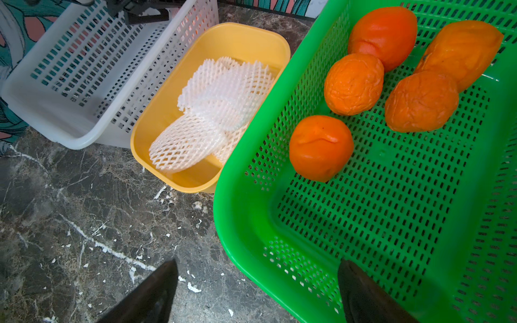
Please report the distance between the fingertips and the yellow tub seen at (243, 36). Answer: About 308 mm from the yellow tub seen at (243, 36).
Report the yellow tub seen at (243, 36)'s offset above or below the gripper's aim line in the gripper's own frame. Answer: The gripper's vertical error to the yellow tub seen at (243, 36), expressed in its own frame, is 131 mm up.
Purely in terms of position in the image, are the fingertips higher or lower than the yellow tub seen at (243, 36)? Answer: In the image, the fingertips appear lower than the yellow tub seen at (243, 36).
